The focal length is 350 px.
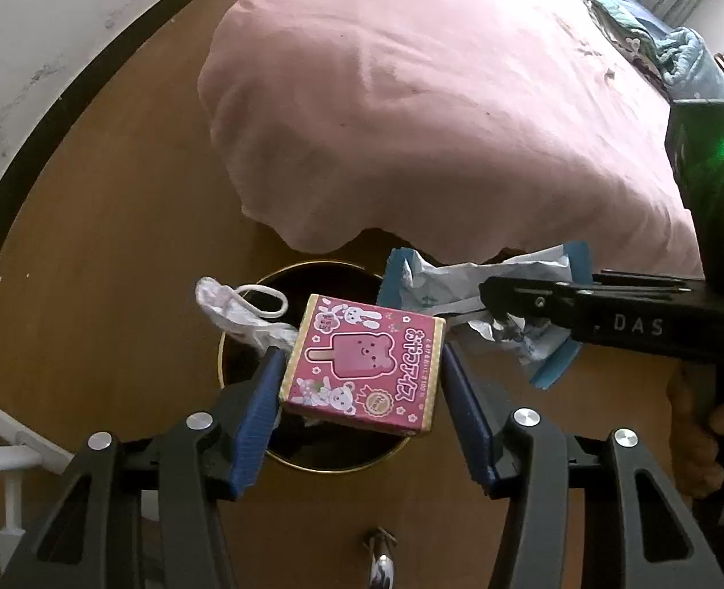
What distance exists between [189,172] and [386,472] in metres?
0.694

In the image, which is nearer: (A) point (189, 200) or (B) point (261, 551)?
(B) point (261, 551)

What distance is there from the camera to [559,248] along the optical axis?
0.179 m

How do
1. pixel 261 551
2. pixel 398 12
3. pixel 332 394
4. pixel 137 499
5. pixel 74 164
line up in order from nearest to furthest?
pixel 137 499
pixel 332 394
pixel 398 12
pixel 261 551
pixel 74 164

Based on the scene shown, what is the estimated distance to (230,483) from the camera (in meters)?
0.064

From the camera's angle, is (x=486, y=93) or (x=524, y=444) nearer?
(x=524, y=444)

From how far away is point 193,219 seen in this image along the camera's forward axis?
610 mm

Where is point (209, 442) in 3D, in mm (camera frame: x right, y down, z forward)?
(-35, 36, 73)

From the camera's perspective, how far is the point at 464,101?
0.312 metres

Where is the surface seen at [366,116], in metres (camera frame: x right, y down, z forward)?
(0.004, -0.166, 0.301)

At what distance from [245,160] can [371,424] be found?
1.199 feet

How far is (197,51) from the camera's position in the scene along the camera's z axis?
75.0 centimetres

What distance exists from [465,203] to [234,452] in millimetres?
354

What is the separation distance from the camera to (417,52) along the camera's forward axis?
0.329 metres

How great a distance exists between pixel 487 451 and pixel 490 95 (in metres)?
0.387

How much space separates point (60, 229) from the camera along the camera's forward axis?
512 mm

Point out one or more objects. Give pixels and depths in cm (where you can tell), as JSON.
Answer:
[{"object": "pink duvet", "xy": [432, 92], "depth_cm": 30.5}, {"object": "wrapper", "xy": [479, 272], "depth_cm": 16.4}, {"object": "white face mask", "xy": [235, 310], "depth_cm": 16.1}, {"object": "round black trash bin", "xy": [243, 350]}, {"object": "pink ice-cream box", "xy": [364, 364], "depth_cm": 11.6}]

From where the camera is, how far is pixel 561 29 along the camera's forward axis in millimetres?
695
